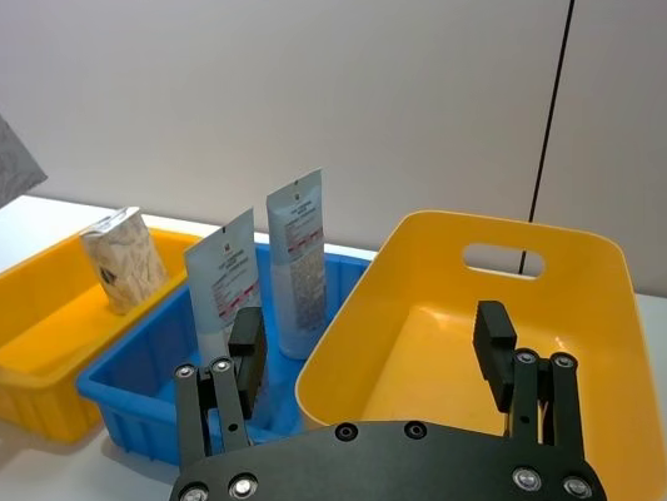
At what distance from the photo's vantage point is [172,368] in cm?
45.0

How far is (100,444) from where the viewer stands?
1.307 feet

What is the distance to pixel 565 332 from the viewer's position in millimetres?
489

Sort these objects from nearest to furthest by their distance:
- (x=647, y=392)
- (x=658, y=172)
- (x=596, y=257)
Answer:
(x=647, y=392) < (x=596, y=257) < (x=658, y=172)

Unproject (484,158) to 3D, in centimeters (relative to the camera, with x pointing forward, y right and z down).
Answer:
(58.1, 18.0, -10.9)

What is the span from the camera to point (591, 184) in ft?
1.818

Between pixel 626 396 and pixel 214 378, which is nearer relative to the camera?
pixel 214 378

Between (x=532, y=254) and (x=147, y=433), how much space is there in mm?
485

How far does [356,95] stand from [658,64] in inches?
12.59

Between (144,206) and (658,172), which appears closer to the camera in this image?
(658,172)

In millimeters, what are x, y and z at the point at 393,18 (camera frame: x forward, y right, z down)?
(543, 66, -255)

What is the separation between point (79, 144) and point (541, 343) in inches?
28.07

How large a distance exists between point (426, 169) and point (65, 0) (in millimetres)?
523

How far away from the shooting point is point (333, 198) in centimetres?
67.3

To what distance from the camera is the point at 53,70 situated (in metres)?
0.723

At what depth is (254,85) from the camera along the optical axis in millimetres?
633

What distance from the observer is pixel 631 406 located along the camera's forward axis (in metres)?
0.307

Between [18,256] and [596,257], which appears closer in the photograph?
[596,257]

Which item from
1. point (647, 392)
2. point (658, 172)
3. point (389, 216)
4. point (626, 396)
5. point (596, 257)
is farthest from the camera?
point (389, 216)

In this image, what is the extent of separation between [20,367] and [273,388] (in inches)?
9.50

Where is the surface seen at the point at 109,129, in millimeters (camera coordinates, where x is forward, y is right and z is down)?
(739, -330, -178)

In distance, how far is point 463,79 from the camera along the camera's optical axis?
548 millimetres

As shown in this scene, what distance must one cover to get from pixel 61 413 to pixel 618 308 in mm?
448
